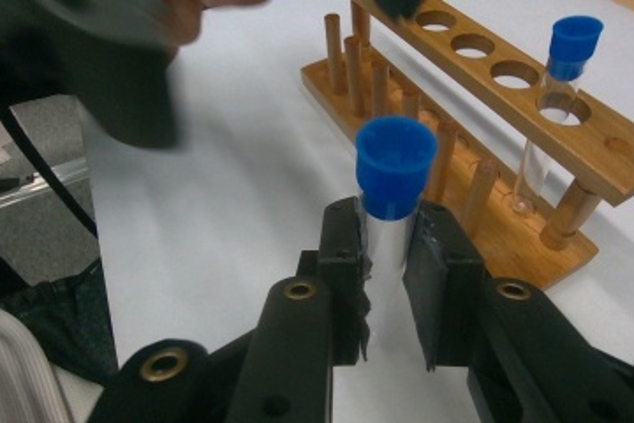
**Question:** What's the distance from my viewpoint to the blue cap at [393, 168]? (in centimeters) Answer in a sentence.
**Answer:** In camera coordinates, the blue cap at [393, 168] has a depth of 6.3 cm.

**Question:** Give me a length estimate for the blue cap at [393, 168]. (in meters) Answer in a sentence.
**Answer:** The span of the blue cap at [393, 168] along its longest direction is 0.019 m.

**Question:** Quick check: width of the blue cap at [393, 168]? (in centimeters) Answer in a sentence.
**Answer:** In reality, the blue cap at [393, 168] is 1.3 cm wide.

